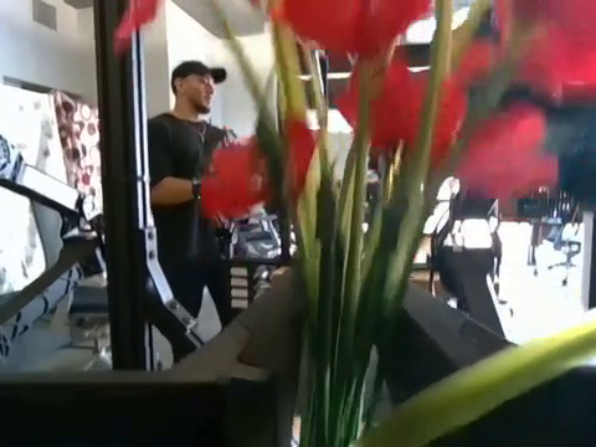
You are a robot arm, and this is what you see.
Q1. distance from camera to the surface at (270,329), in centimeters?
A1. 7.0

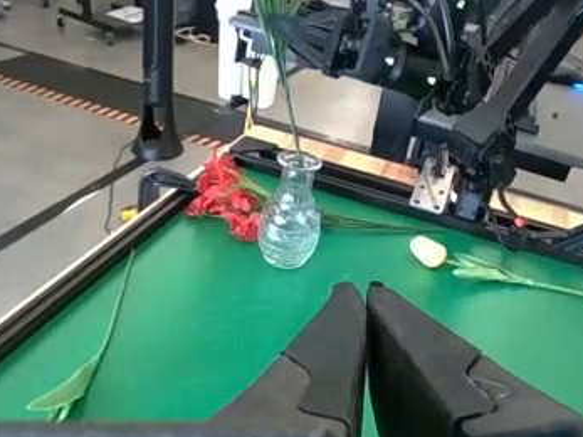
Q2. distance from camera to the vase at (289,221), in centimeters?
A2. 62.9

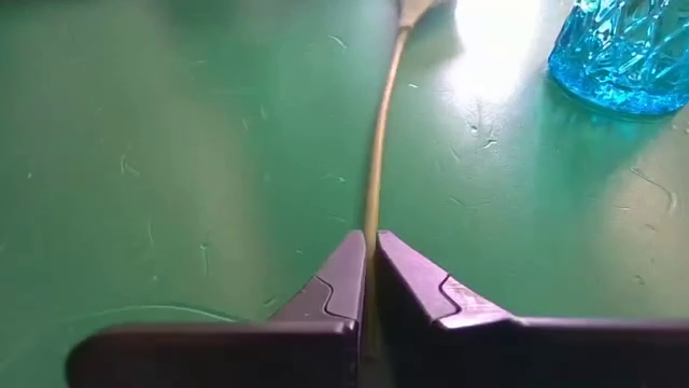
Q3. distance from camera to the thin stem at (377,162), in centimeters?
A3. 12.6

